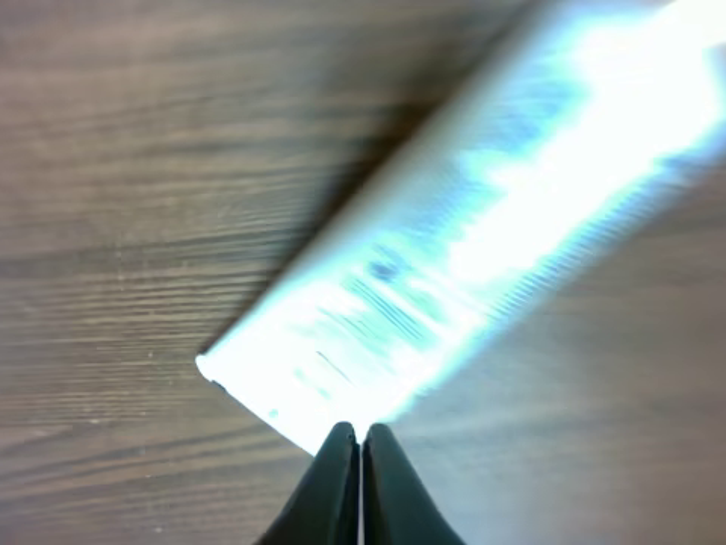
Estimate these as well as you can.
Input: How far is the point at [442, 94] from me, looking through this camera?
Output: 15.5 cm
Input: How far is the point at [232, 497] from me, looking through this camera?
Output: 25.7 cm
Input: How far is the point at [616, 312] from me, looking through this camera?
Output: 18.8 cm
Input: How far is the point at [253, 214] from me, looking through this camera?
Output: 17.9 cm
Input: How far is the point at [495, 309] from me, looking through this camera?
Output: 18.8 cm
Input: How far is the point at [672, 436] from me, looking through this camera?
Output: 21.6 cm
